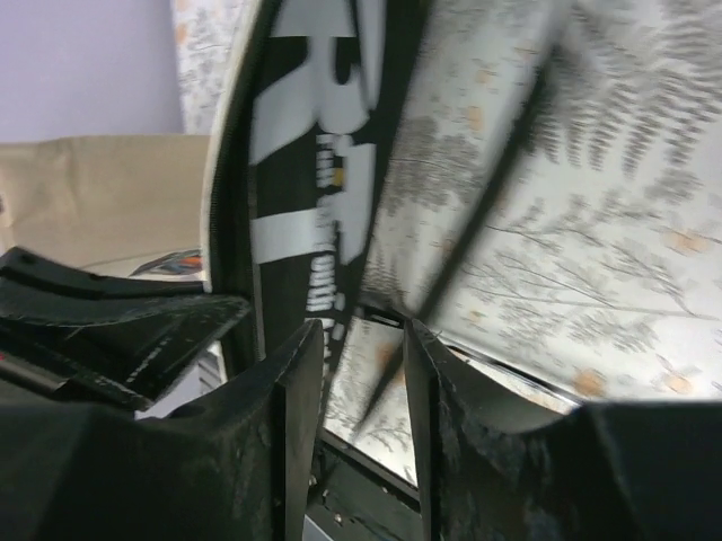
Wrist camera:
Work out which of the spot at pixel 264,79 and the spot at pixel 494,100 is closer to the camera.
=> The spot at pixel 264,79 is closest.
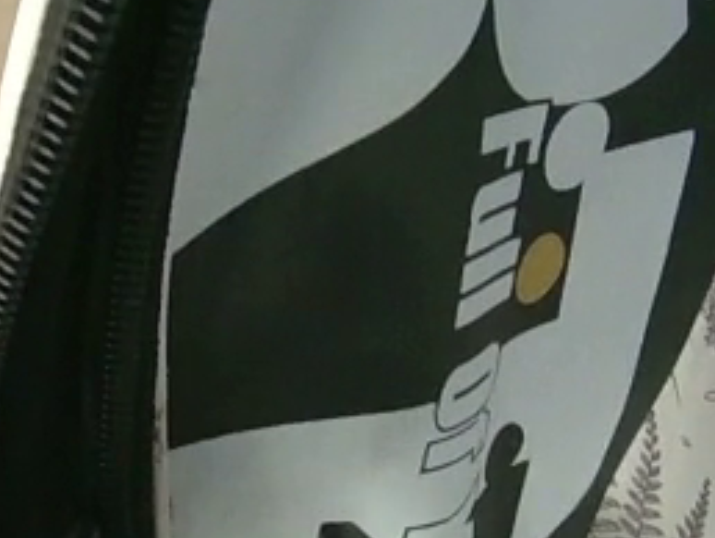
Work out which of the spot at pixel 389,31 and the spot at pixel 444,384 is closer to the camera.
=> The spot at pixel 389,31 is closest.
